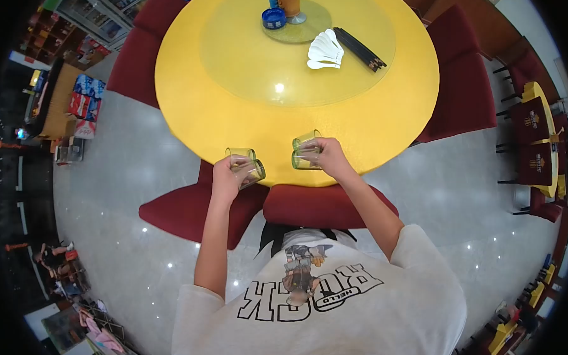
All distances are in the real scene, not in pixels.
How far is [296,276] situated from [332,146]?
0.928 feet

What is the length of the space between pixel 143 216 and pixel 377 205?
75.2 centimetres

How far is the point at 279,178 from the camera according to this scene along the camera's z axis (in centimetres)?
68.9

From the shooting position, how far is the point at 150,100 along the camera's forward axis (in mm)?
817

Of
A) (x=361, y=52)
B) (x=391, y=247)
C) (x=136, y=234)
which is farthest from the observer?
(x=136, y=234)

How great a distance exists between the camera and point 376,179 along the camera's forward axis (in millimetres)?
1489

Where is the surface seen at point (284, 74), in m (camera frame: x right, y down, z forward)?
(0.001, -0.413, 0.701)

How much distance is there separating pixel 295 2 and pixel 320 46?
0.267 meters

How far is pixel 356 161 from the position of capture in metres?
0.692

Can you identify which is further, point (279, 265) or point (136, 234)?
point (136, 234)

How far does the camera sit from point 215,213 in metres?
0.380

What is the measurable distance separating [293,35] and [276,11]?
146mm

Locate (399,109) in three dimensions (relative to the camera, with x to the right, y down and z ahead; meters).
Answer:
(0.471, -0.276, 0.656)

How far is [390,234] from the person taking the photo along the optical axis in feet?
1.196

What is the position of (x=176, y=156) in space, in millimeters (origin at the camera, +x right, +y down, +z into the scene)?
(-1030, -193, 1649)

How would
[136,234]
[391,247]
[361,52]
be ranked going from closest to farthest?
[391,247], [361,52], [136,234]

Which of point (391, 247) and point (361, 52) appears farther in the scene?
point (361, 52)

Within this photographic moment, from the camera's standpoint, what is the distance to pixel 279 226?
57.9cm

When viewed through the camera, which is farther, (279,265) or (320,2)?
(320,2)

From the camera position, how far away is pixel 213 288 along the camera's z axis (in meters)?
0.366

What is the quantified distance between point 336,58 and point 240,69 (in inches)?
15.70

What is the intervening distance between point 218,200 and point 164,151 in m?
1.667

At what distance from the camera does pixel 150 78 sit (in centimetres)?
76.6
